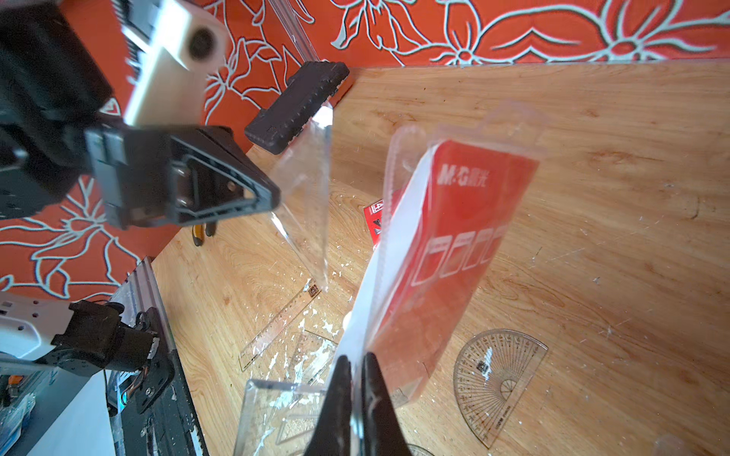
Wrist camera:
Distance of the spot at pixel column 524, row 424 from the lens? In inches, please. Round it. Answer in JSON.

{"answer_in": 9}

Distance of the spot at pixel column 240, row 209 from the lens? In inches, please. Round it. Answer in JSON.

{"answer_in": 7}

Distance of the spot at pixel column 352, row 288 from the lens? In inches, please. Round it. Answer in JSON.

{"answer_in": 14}

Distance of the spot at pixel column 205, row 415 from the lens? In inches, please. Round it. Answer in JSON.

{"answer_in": 14}

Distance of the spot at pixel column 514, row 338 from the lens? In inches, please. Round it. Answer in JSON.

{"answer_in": 10}

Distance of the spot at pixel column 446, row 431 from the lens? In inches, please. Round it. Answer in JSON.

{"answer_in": 9}

